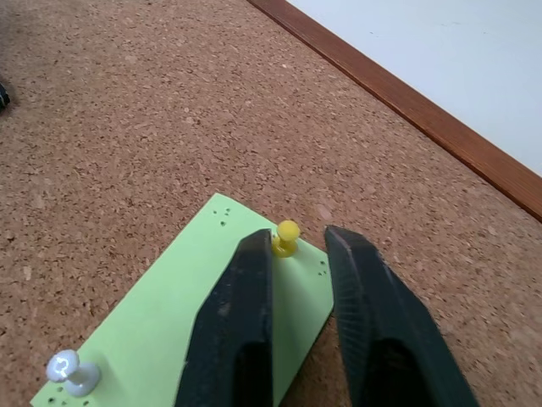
When pixel (467, 220) and pixel (297, 314) are compared by distance to the camera, the closer is pixel (297, 314).
Checking pixel (131, 86) against pixel (129, 237), the one with less depth is pixel (129, 237).
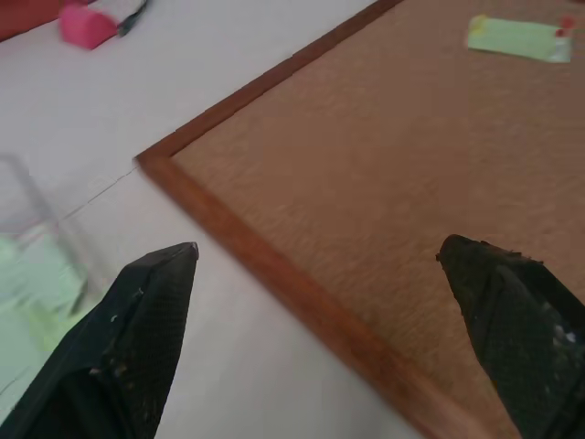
When pixel (547, 222) and pixel (469, 115) are compared by distance to the camera, the closer is pixel (547, 222).
Checking pixel (161, 394) against pixel (470, 85), the one with less depth is pixel (161, 394).
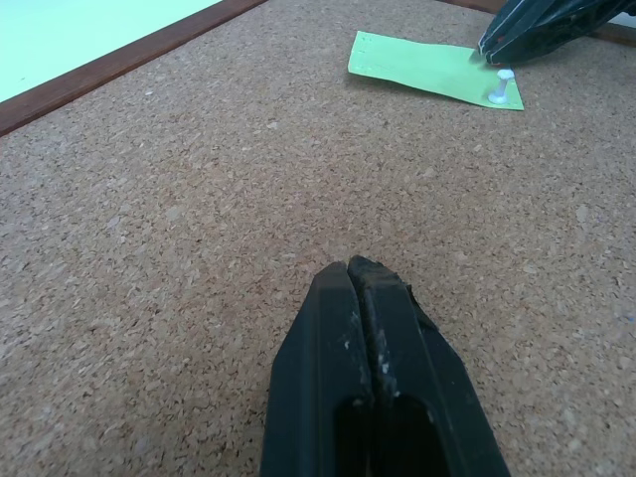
When pixel (591, 434) and pixel (364, 208) are compared by distance to the camera, the closer is pixel (591, 434).
Checking pixel (8, 355) against pixel (157, 41), the one with less depth is pixel (8, 355).
